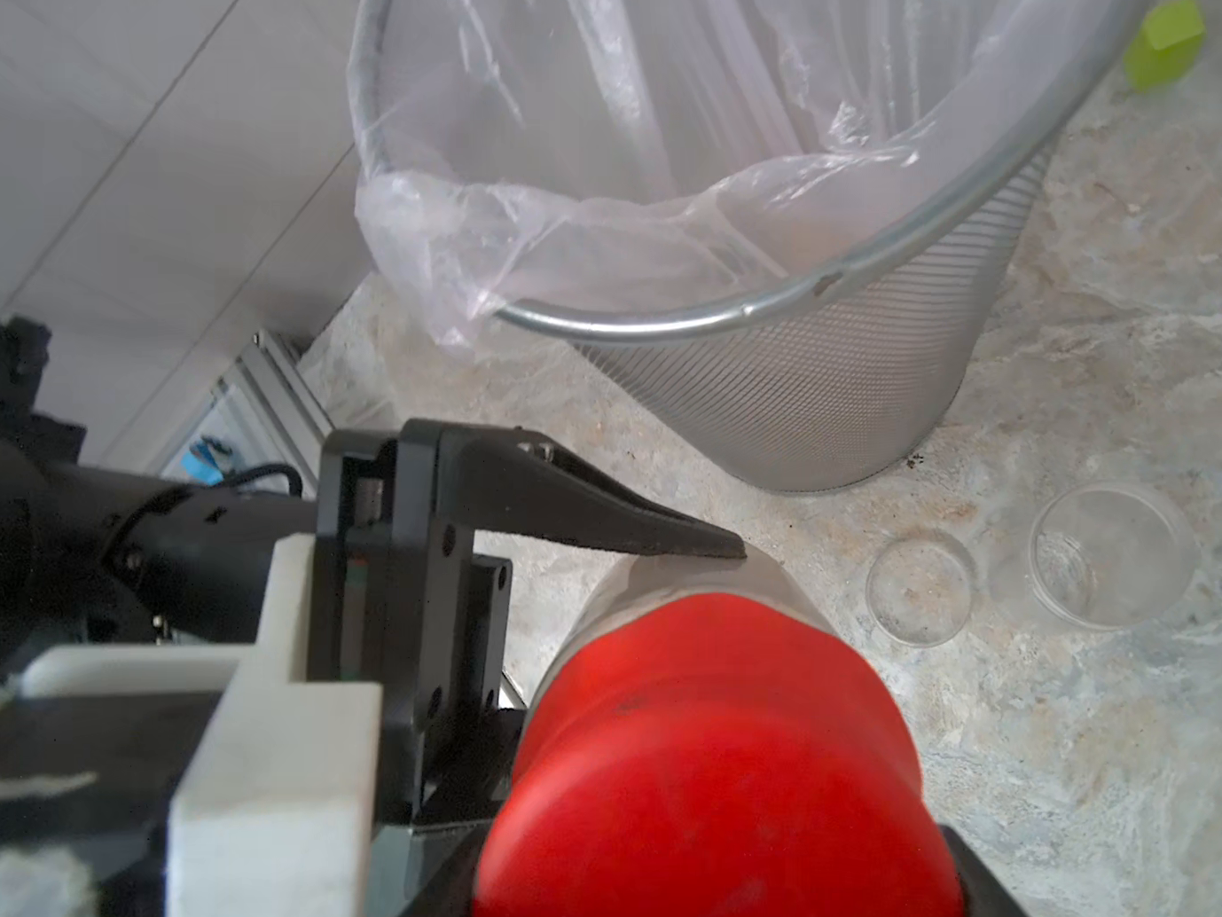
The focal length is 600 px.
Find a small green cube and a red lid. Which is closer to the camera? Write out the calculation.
Small green cube: at (1165, 47), depth ≈ 37.9 cm
Red lid: at (716, 860), depth ≈ 7.2 cm
Compare the depths: 7.2 < 37.9
Closer to the camera: red lid
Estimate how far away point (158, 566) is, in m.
0.155
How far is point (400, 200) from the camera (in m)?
0.183
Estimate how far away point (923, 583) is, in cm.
39.5
